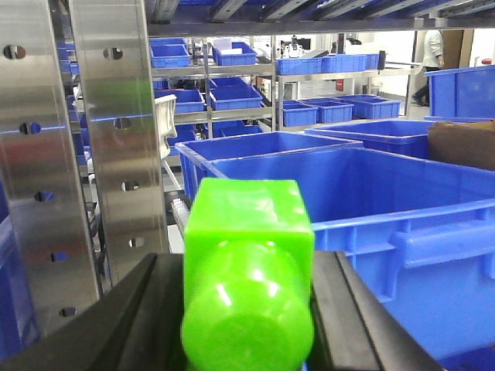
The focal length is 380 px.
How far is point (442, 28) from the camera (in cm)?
113.7
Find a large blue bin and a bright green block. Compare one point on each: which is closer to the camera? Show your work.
Large blue bin: at (461, 92), depth ≈ 112.8 cm
Bright green block: at (250, 237), depth ≈ 8.5 cm
Compare the depths: 8.5 < 112.8
Answer: bright green block
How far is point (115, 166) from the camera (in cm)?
28.0
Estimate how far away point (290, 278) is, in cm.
8.1
